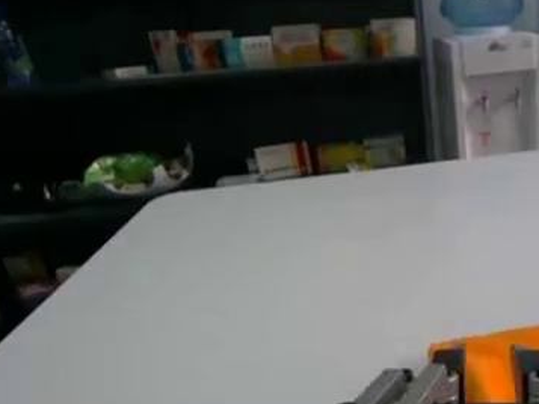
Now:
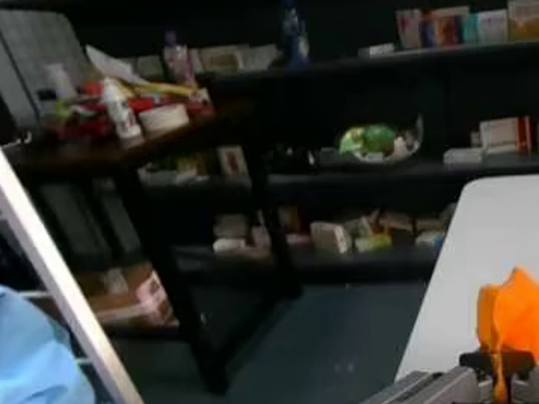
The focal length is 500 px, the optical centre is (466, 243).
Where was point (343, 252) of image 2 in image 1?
hidden
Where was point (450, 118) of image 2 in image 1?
[220, 145]
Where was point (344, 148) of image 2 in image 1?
[91, 180]
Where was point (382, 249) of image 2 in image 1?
hidden
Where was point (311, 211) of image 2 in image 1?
[57, 256]
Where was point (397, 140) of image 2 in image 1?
[157, 169]
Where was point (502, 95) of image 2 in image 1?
[276, 121]
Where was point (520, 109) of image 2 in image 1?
[295, 134]
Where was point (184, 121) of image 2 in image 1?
out of view
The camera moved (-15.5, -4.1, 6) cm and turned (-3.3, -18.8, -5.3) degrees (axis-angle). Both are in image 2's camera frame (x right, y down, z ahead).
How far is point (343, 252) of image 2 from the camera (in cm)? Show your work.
Match in image 1: hidden, so can't triangulate
Estimated depth ~ 197.5 cm
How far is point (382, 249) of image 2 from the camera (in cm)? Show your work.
Match in image 1: hidden, so can't triangulate
Estimated depth ~ 198.0 cm
